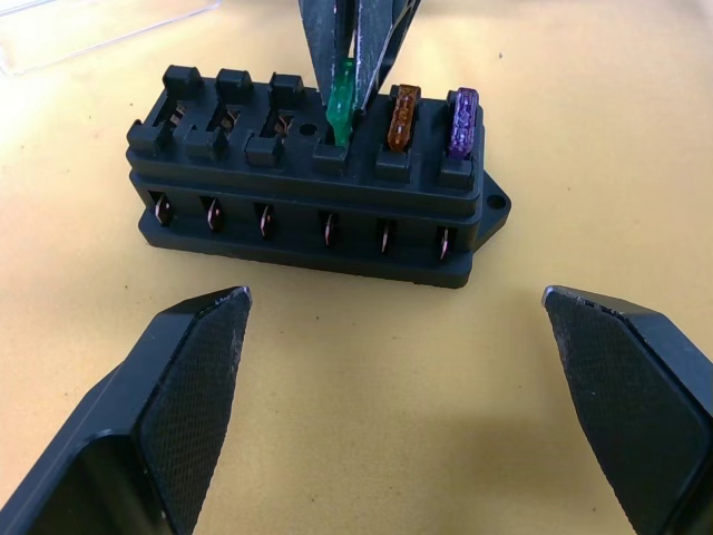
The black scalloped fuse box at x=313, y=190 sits 106mm from the camera.
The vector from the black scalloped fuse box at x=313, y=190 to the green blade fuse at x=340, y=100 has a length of 21mm.
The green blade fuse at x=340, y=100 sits 98mm from the camera.
